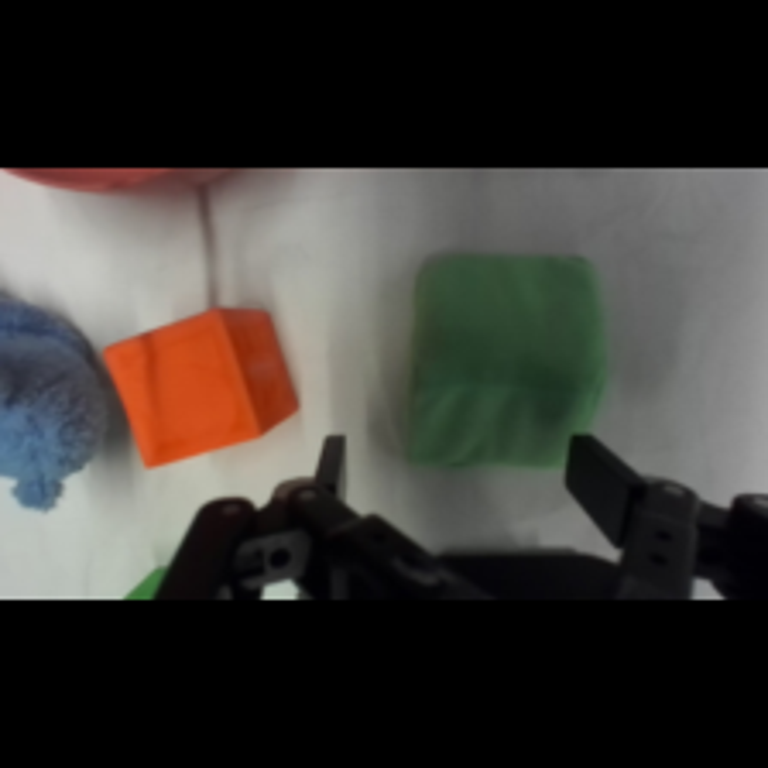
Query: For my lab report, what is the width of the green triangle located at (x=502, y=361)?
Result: ~7.0 centimetres
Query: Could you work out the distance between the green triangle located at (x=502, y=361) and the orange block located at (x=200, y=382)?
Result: ~12.1 centimetres
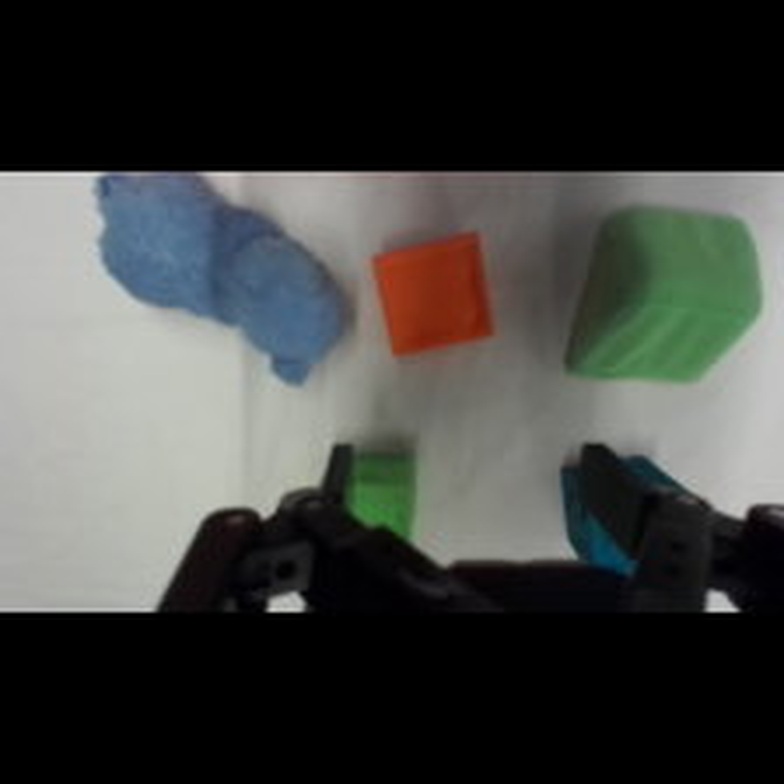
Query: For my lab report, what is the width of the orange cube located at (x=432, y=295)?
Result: ~5.3 centimetres
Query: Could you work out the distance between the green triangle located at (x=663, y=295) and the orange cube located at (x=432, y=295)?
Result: ~11.7 centimetres
